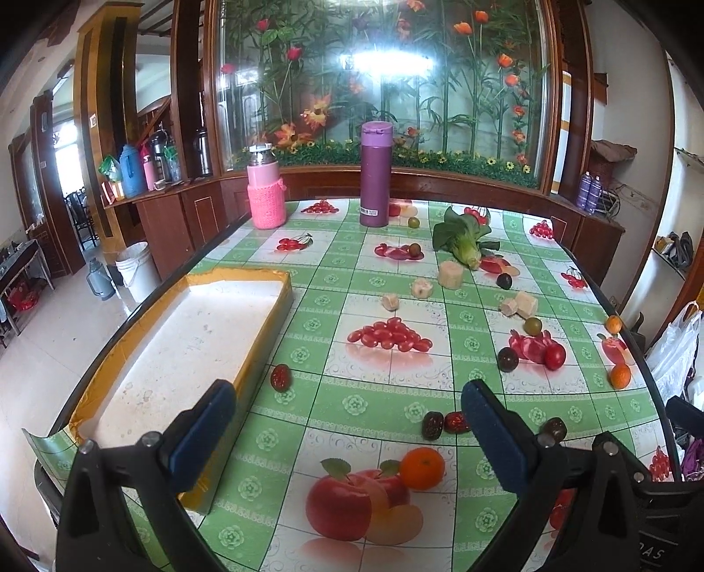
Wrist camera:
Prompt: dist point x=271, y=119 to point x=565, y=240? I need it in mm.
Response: Around 1690 millimeters.

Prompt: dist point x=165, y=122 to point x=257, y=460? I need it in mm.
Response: Around 2124 millimeters.

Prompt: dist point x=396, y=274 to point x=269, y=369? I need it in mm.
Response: Around 239 millimeters.

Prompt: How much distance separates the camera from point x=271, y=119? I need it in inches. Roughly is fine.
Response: The camera is 44 inches from point x=271, y=119.

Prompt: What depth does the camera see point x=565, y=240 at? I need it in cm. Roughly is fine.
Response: Maybe 109 centimeters.

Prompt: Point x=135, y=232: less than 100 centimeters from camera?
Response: nope

